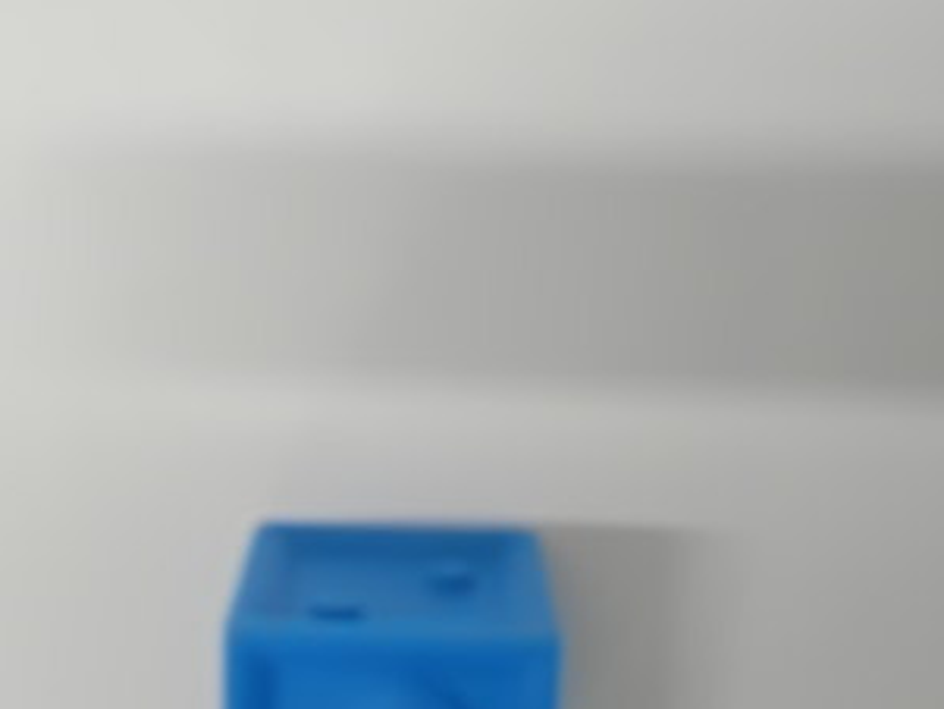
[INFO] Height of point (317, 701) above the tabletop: 5.2 centimetres
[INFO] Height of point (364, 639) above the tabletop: 5.2 centimetres
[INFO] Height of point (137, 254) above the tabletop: 0.0 centimetres
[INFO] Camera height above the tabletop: 28.3 centimetres
